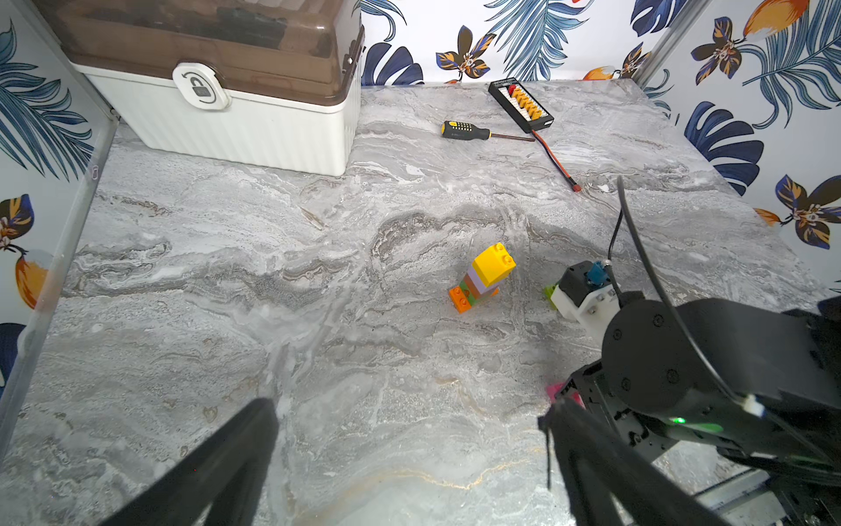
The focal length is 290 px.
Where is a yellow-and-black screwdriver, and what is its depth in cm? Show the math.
Position in the image: (454, 130)
Opposite edges: (441, 128), (535, 140)
Apparent size = √((535 − 441)² + (140 − 128)²) = 95 px
True size ≈ 19.2 cm
Distance = focal length × true size / apparent size = 290 × 19.2 / 95 = 58.6 cm
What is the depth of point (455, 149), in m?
0.544
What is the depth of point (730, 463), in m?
0.341
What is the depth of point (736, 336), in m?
0.147
